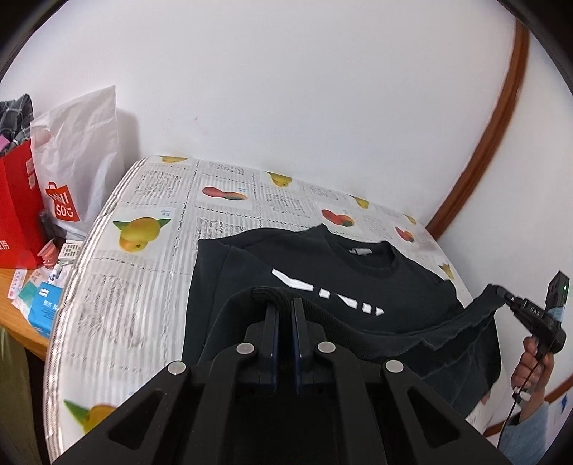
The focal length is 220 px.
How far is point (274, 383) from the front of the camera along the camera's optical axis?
2.53 inches

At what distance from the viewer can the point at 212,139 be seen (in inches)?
16.22

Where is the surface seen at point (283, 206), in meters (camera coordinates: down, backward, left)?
(-0.078, -0.414, 0.001)

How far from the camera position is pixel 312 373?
6.9 centimetres

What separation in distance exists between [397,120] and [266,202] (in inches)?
16.10

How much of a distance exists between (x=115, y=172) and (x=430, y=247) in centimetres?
84.3

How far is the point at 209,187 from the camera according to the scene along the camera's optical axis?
0.372 meters

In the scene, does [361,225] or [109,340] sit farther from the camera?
[361,225]

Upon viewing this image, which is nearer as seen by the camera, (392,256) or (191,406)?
(191,406)

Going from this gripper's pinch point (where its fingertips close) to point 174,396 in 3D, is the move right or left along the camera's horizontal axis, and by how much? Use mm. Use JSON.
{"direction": "left", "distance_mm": 33}

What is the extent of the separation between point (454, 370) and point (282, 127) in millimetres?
565

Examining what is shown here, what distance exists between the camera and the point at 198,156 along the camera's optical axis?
0.429 metres

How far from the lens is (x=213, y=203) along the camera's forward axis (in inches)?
13.52

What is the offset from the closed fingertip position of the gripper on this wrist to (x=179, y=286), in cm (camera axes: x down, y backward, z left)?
(0.8, -9.3, 11.5)

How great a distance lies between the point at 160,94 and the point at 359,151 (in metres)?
0.478

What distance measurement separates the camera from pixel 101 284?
17.7 cm

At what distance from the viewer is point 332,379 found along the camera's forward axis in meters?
0.064

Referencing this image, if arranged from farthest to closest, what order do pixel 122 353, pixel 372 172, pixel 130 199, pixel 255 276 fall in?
pixel 372 172 > pixel 130 199 > pixel 255 276 > pixel 122 353

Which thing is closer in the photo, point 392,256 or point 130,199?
point 130,199

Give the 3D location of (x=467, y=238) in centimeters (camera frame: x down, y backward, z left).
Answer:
(-3.3, -59.9, -67.4)

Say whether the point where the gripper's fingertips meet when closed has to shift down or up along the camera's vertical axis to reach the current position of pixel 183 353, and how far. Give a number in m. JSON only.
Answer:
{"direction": "down", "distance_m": 0.062}

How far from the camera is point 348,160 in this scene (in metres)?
0.511

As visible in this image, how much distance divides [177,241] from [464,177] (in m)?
0.894

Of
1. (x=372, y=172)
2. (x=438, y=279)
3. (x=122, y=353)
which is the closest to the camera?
(x=122, y=353)

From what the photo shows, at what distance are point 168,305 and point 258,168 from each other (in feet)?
1.240

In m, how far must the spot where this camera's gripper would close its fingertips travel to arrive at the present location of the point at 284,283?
0.132

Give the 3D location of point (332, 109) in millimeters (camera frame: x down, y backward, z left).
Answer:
(-307, -412, -108)
